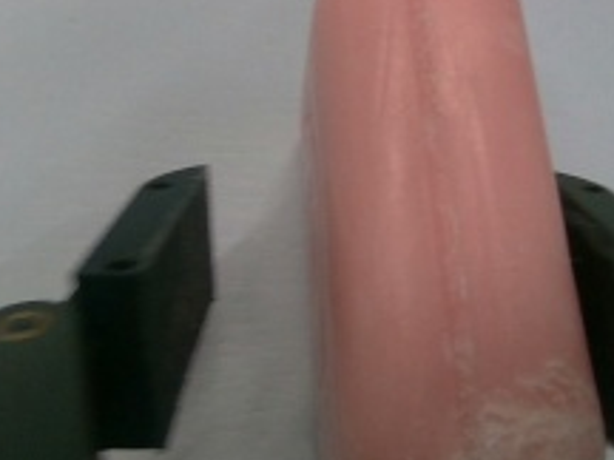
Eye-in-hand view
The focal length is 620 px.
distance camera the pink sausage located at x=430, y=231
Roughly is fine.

0.07m

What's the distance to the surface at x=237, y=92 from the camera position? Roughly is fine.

0.14m

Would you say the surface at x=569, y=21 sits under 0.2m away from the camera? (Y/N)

Y

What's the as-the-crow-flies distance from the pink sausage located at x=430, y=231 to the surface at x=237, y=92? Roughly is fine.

0.08m

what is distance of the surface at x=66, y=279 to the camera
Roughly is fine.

0.12m

